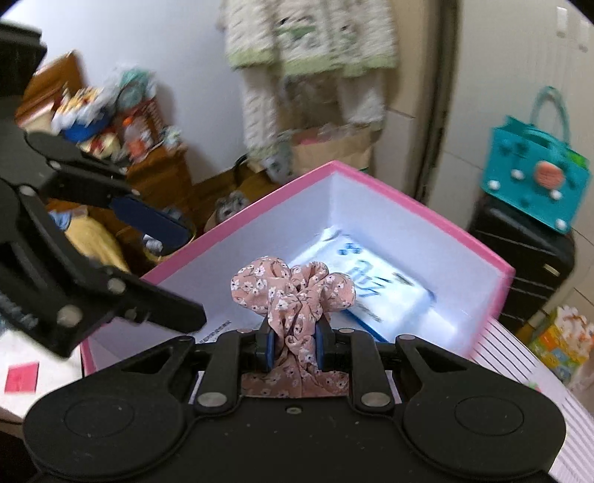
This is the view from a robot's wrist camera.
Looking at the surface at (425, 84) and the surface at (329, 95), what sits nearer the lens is the surface at (425, 84).
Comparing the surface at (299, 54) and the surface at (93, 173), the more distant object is the surface at (299, 54).
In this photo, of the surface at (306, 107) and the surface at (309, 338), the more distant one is the surface at (306, 107).
